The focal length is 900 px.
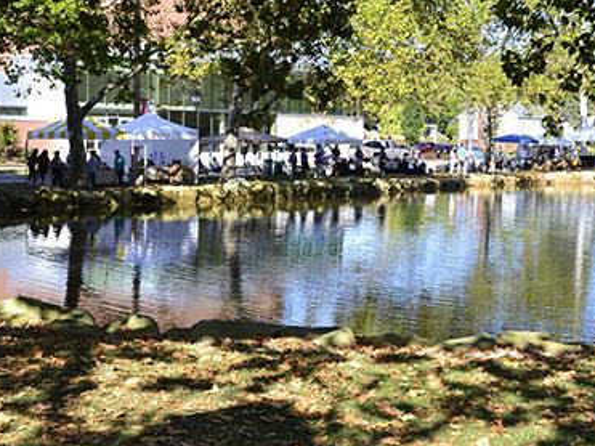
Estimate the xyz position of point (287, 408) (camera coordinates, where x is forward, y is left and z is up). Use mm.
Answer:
(6150, 65, -1250)

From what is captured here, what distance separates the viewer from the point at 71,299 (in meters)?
13.8

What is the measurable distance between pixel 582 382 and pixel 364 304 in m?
7.16

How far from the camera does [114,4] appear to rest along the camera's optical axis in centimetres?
1086

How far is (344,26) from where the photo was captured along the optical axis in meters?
9.08

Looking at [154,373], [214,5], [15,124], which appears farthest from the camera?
[15,124]

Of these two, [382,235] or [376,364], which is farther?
[382,235]

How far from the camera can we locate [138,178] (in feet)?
111

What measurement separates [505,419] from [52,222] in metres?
20.0

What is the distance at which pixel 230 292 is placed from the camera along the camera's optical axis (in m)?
14.7

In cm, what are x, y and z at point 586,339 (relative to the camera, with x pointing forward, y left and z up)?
(1181, -376, -151)

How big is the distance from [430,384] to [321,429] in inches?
51.8

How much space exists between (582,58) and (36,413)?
21.7 feet

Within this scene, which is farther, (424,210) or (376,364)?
(424,210)

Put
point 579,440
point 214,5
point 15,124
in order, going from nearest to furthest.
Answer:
point 579,440 < point 214,5 < point 15,124

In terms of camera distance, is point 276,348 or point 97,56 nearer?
point 276,348

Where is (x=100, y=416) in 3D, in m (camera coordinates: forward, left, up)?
(5.88, 1.27, -1.25)

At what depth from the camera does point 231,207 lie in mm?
30222

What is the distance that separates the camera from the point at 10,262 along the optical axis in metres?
17.2

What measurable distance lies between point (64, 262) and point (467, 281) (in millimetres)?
7598

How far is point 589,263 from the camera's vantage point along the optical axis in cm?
1897

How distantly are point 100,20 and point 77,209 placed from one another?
18153 mm

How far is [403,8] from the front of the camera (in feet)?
124
